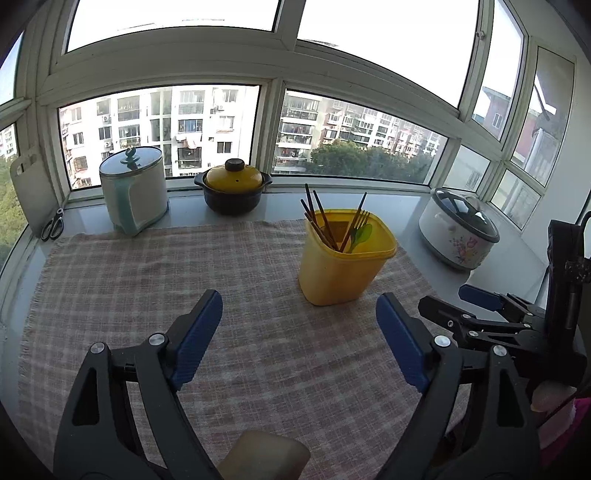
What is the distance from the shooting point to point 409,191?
93.2 cm

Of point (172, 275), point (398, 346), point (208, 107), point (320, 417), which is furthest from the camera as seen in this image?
point (208, 107)

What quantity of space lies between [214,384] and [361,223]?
346 millimetres

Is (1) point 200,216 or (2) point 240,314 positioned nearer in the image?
(2) point 240,314

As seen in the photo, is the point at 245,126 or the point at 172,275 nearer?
the point at 172,275

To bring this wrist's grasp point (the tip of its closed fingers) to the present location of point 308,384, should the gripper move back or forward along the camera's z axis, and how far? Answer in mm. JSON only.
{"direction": "forward", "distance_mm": 140}

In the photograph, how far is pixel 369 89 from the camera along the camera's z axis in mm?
533

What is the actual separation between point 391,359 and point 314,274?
0.204 m

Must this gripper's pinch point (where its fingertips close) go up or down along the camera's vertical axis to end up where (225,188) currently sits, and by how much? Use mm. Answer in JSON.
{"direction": "up", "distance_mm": 133}

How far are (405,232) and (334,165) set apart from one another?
32.8 centimetres

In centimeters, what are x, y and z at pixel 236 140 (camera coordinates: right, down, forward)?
(-16.7, -25.7, 58.4)

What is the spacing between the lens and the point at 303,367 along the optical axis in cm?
29.1

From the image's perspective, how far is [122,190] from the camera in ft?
1.066

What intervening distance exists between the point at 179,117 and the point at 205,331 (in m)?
0.580

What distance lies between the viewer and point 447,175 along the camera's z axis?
3.109 feet

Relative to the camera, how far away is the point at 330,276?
1.061ft

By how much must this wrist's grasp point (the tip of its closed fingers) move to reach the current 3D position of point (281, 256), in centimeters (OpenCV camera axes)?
(-3.1, 1.4, 33.6)

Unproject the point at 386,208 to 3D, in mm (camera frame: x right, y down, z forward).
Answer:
(318, -88, 756)

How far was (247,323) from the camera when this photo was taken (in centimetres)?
33.3

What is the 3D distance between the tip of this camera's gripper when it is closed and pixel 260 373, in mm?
221

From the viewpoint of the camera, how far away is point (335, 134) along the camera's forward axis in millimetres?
679

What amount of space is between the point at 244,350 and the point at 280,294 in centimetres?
12.4

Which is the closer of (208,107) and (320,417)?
(320,417)

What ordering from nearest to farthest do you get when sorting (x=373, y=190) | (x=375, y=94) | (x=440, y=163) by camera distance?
1. (x=375, y=94)
2. (x=373, y=190)
3. (x=440, y=163)

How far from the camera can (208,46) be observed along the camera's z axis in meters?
0.341

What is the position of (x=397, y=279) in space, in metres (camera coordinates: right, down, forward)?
(0.231, 0.107, 0.476)

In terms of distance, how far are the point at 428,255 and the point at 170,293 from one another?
646 millimetres
